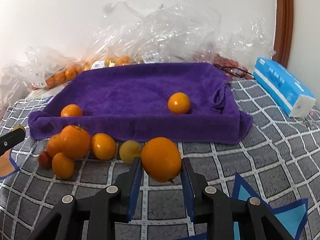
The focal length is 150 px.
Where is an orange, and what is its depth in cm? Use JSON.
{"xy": [161, 159], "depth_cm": 10.0}
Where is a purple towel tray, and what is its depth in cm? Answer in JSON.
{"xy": [134, 126], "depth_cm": 18.4}
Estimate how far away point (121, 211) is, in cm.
6.3
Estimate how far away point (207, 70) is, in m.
0.305
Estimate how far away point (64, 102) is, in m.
0.265
